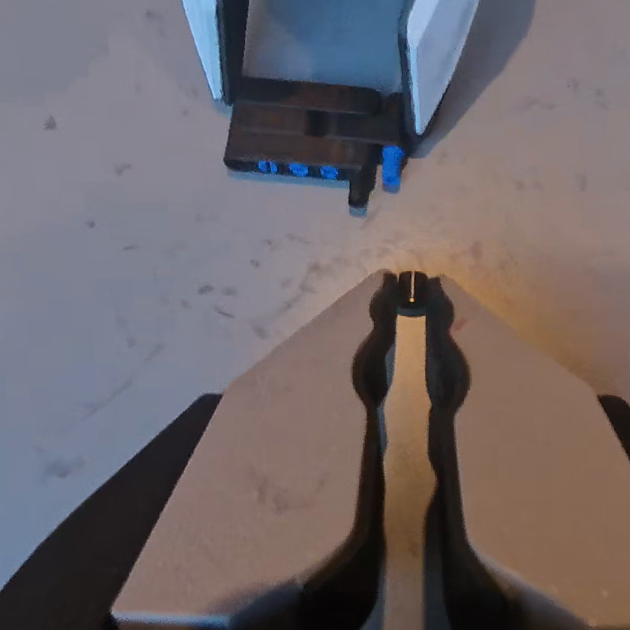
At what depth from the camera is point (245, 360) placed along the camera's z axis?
0.155 metres

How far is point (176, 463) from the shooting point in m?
0.087

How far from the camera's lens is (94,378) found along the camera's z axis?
15.9 centimetres

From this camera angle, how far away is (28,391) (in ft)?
0.526

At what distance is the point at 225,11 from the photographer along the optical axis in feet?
0.508

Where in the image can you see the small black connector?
(409, 293)

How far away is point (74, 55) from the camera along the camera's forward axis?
186 millimetres

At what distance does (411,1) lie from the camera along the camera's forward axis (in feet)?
0.448
